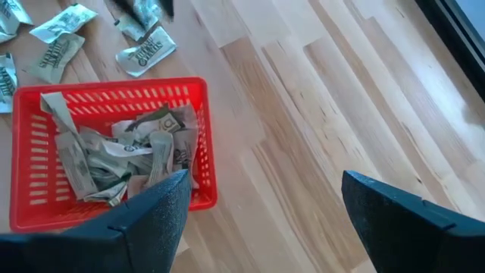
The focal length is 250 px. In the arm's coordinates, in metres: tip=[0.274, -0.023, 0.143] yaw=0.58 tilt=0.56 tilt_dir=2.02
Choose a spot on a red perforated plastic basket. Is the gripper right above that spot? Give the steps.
Red perforated plastic basket: at (103, 102)
Going straight down, the gripper lands at: (245, 182)
Offset right in the picture ≈ -0.136 m
Offset up in the picture ≈ 0.072 m
Picture right, in the arm's axes = (cos(yaw), sin(yaw)) = (cos(0.58), sin(0.58)) = (0.836, 0.548)
Picture up, in the arm's axes = (-sin(yaw), cos(yaw)) = (-0.548, 0.836)
Move = offset right · picture right + offset up · picture up = -0.136 · (0.836, 0.548) + 0.072 · (-0.548, 0.836) = (-0.153, -0.014) m
Goal = tip + move = (0.274, -0.023) + (-0.153, -0.014) = (0.121, -0.037) m
Distance to move = √((-0.153)² + (-0.014)²) = 0.154 m
Lined up (within 0.02 m)? 0.154 ≥ 0.02, so no
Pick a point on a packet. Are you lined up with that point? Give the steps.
Packet: at (140, 57)
Going straight down, the gripper lands at: (245, 182)
Offset right in the picture ≈ -0.116 m
Offset up in the picture ≈ 0.133 m
Picture right, in the arm's axes = (cos(yaw), sin(yaw)) = (cos(0.58), sin(0.58)) = (0.836, 0.548)
Picture up, in the arm's axes = (-sin(yaw), cos(yaw)) = (-0.548, 0.836)
Move = offset right · picture right + offset up · picture up = -0.116 · (0.836, 0.548) + 0.133 · (-0.548, 0.836) = (-0.170, 0.048) m
Goal = tip + move = (0.274, -0.023) + (-0.170, 0.048) = (0.104, 0.025) m
Distance to move = √((-0.170)² + 0.048²) = 0.177 m
Lined up (within 0.02 m)? 0.177 ≥ 0.02, so no
